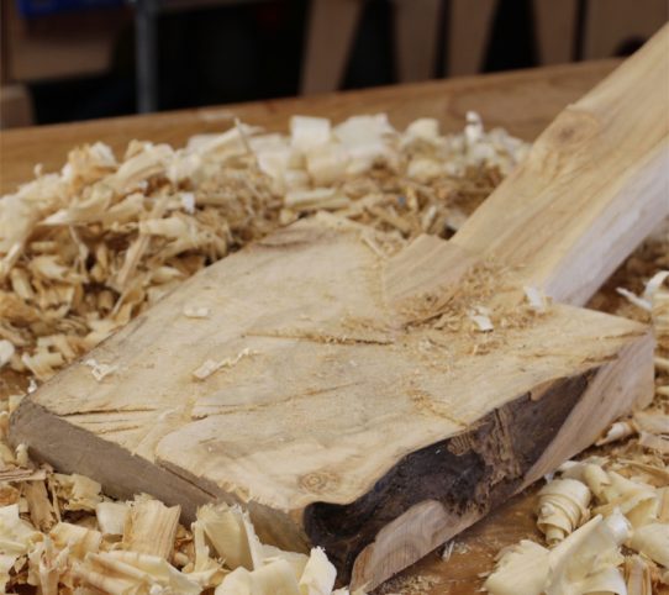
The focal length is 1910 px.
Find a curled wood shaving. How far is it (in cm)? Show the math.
Pixel: (562, 509)
Edges: (547, 542), (575, 480)
Apparent span = √((575 - 547)² + (542 - 480)²) = 68 px
Actual span ≈ 2.9 cm
Depth = focal length × actual span / apparent span = 1910 × 2.9 / 68 = 81.5 cm
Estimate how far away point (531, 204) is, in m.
0.952
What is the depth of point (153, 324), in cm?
87.3
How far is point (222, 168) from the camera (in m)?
1.059
